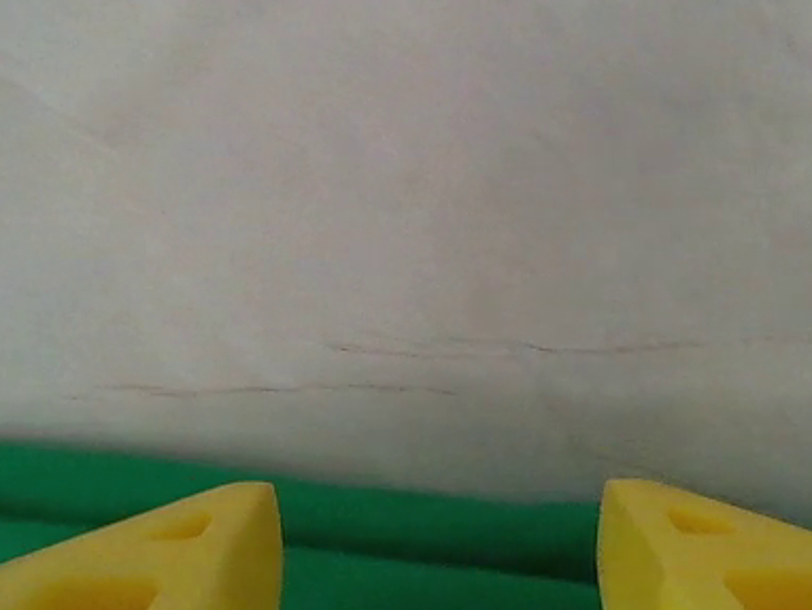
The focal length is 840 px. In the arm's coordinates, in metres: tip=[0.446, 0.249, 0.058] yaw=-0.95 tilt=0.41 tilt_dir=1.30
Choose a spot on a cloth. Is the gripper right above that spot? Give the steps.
Cloth: pixel (430, 606)
Spot straight below the gripper: (500, 406)
Offset right in the image ≈ -0.007 m
Offset up in the image ≈ -0.023 m
Image right, in the arm's axes = (cos(yaw), sin(yaw)) = (cos(-0.95), sin(-0.95)) = (0.582, -0.813)
Image up, in the arm's axes = (-sin(yaw), cos(yaw)) = (0.813, 0.582)
Move = offset right * image right + offset up * image up = -0.007 * (0.582, -0.813) + (-0.023) * (0.813, 0.582) = (-0.023, -0.008) m
Target = tip + move = (0.446, 0.249) + (-0.023, -0.008) = (0.423, 0.241) m
Distance to move = sqrt((-0.023)^2 + (-0.008)^2) = 0.024 m
Lined up (within 0.02 m)? 0.024 >= 0.02, so no
